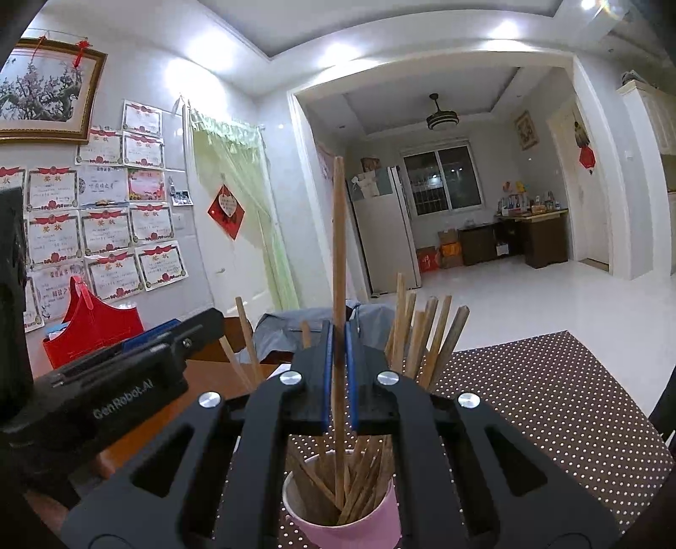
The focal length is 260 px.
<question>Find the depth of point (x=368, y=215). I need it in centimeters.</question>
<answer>348.8cm</answer>
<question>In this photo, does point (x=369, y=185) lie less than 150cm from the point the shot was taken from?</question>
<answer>nope</answer>
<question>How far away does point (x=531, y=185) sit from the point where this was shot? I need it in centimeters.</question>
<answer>332.7cm</answer>
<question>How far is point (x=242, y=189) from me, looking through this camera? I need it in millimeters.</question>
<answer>1879mm</answer>
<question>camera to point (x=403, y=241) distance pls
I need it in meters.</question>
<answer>3.419m</answer>
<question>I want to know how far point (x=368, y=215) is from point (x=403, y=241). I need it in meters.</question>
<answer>0.594m</answer>
